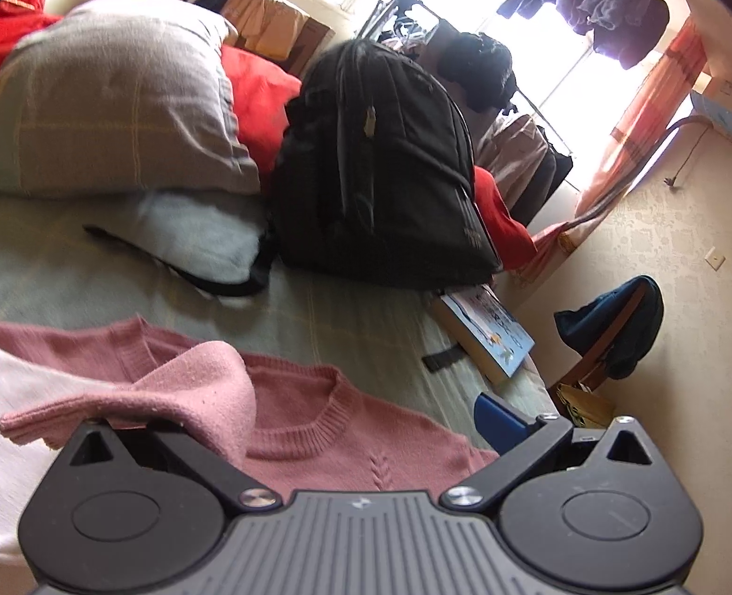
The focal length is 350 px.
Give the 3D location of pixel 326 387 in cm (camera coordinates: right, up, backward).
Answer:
(-3.7, -8.4, -31.8)

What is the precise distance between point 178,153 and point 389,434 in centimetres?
36.9

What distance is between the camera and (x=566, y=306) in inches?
63.52

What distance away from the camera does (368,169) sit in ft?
1.19

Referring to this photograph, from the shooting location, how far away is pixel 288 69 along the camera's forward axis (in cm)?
129.4

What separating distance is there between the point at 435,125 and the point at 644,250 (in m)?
1.51

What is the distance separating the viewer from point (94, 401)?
7.6 centimetres

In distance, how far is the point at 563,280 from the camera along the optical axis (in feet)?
5.48

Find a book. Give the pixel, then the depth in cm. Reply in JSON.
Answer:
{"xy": [491, 333], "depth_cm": 62.6}

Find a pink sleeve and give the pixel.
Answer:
(195,385)

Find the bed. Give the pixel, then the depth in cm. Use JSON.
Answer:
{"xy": [340, 319], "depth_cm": 42.1}

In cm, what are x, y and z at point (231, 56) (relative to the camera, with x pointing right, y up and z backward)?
(-30.7, 56.2, -62.6)

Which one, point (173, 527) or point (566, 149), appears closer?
point (173, 527)

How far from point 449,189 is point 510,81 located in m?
1.38

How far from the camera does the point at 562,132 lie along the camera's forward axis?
2035 millimetres

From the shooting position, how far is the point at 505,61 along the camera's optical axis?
1239 millimetres

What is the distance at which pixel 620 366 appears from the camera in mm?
1012

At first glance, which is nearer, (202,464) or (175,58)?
(202,464)

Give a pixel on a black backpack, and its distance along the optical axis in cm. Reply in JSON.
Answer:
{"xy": [378, 182], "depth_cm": 36.8}

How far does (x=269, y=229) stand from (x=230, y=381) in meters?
0.35

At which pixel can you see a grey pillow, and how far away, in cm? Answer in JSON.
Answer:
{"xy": [115, 112], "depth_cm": 27.0}
